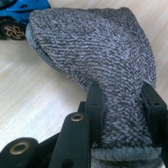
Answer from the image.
From the camera, how far is the cloth located at <96, 49>?
=> 3.3 inches
Which one is farther, camera-wise: point <56, 87> or point <43, 33>?
=> point <56, 87>
Looking at this photo, would you say point <51, 22> is nearer to the camera than point <56, 120>? (Y/N)
=> Y
Report the depth value at point <80, 158>.
=> 1.9 inches
Please report the distance between the lens and point <125, 94>.
=> 3.1 inches
How long would a straight line from the cloth located at <96, 49> to point <125, 94> be?
=> 1.2 inches
please estimate depth for point <35, 132>
=> 5.0 inches
Straight-line distance, point <51, 22> to point <56, 120>?
=> 3.0 inches
